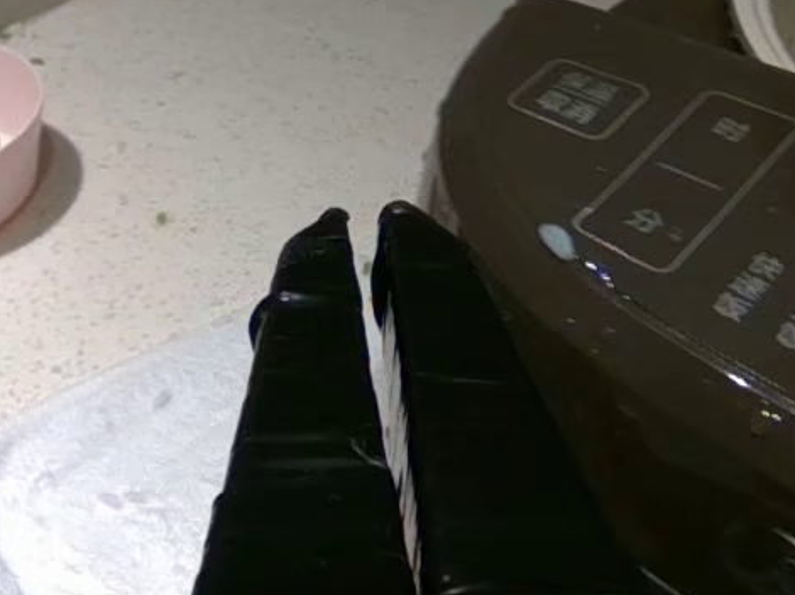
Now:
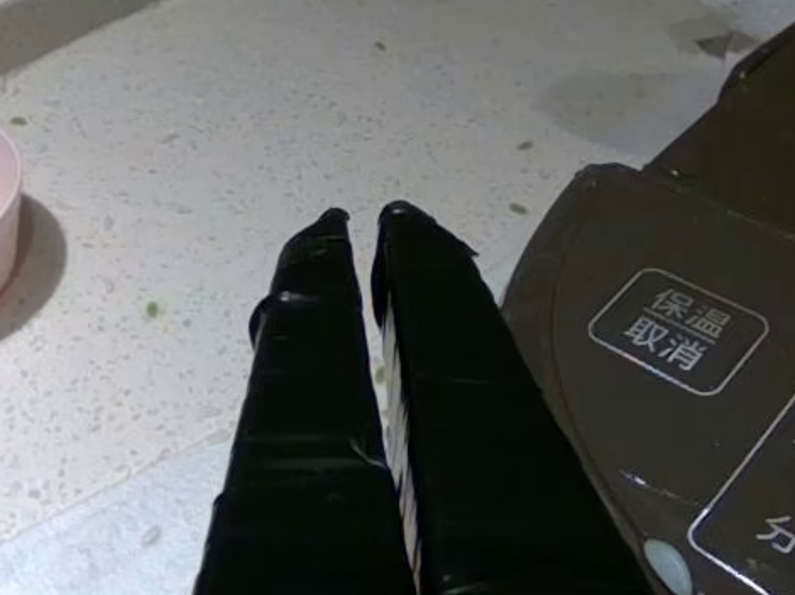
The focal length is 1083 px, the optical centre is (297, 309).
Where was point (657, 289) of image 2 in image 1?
[564, 72]
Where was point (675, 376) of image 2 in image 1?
[573, 127]
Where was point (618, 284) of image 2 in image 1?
[534, 70]
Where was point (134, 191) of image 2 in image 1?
[144, 120]
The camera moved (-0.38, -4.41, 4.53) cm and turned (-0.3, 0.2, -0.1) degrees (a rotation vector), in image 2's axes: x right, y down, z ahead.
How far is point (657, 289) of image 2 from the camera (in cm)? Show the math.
Same point in image 1: (564, 72)
Lens distortion: small
With the camera's turn undone = (564, 72) rotated by (0.3, -0.2, 0.1) degrees = (561, 67)
Parallax in y = 67 − 289 = -222 px
Pixels from centre = 67 − 309 = -242 px
Depth = (focal length × move down − pixels from centre × move ahead) ÷ parallax = (1083 × (-4.41) − (-242) × 4.53) ÷ (-222) = (-4776.03 − (-1096.26)) ÷ (-222) = -3679.77 ÷ (-222) = 16.6 cm
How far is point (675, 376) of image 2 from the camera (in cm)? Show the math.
Same point in image 1: (573, 127)
Lens distortion: small
With the camera's turn undone = (573, 127) rotated by (0.3, -0.2, 0.1) degrees = (570, 122)
Parallax in y = 122 − 376 = -254 px
Pixels from centre = 122 − 309 = -187 px
Depth = (focal length × move down − pixels from centre × move ahead) ÷ parallax = (1083 × (-4.41) − (-187) × 4.53) ÷ (-254) = (-4776.03 − (-847.11)) ÷ (-254) = -3928.92 ÷ (-254) = 15.5 cm
